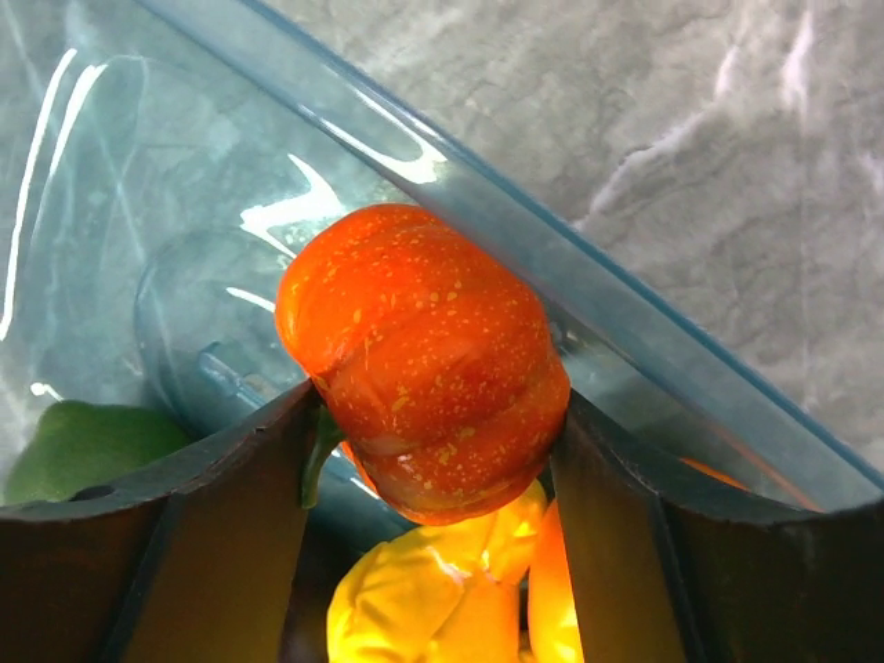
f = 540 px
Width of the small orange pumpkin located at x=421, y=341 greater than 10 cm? No
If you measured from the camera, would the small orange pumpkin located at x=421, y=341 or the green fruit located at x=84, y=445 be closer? The small orange pumpkin
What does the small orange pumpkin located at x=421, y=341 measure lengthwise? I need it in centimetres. Roughly 7.5 cm
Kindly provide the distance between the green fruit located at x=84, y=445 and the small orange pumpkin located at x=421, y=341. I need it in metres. Roughly 0.146 m
